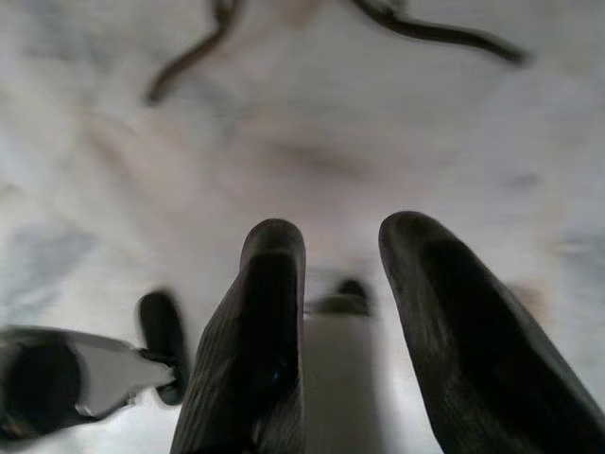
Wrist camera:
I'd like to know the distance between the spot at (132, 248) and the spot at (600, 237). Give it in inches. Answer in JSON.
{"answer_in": 29.5}

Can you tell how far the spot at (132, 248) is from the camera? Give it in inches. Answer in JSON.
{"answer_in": 24.9}

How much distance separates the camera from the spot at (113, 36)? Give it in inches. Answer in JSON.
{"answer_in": 30.1}

